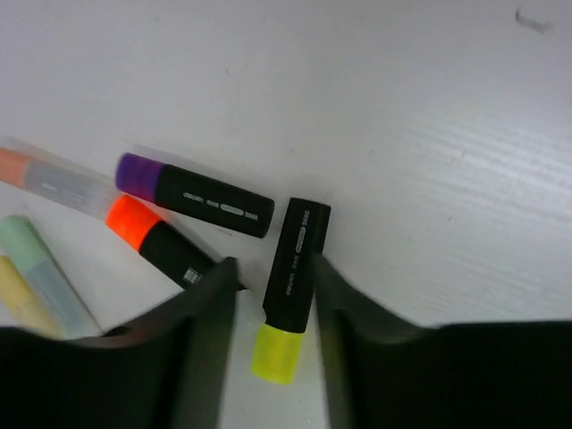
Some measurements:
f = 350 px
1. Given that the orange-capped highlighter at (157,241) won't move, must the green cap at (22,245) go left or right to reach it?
right
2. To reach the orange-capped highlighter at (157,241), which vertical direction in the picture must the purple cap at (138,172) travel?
down
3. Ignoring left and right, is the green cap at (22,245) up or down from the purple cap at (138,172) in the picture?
down
